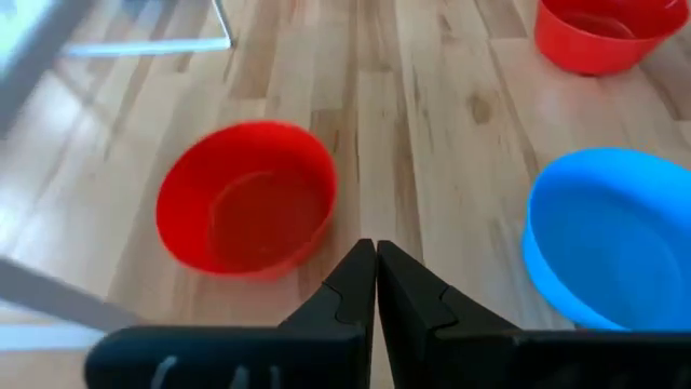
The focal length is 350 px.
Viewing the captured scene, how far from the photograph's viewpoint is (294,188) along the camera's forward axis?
278mm

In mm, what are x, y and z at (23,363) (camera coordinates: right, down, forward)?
(-209, 107, 224)

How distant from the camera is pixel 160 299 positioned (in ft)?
0.788

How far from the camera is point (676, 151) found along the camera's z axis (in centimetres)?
27.3

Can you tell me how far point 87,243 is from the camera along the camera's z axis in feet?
0.876

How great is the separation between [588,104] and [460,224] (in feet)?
0.565

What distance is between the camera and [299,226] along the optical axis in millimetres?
261

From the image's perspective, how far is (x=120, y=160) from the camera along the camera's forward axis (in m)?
0.309

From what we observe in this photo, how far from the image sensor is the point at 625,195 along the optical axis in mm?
240

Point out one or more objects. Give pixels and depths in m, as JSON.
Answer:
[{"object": "red bowl", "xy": [246, 195], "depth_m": 0.279}, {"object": "blue bowl", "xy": [610, 232], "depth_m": 0.241}]

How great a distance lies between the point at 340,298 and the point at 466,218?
0.210 m

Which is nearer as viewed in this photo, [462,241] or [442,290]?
[442,290]

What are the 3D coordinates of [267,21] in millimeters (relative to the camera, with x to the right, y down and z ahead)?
(-93, -202, 400)

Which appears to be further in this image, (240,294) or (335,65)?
(335,65)

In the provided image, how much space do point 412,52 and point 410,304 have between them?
13.32 inches

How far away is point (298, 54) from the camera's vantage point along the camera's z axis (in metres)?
0.366

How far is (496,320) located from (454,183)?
221 mm
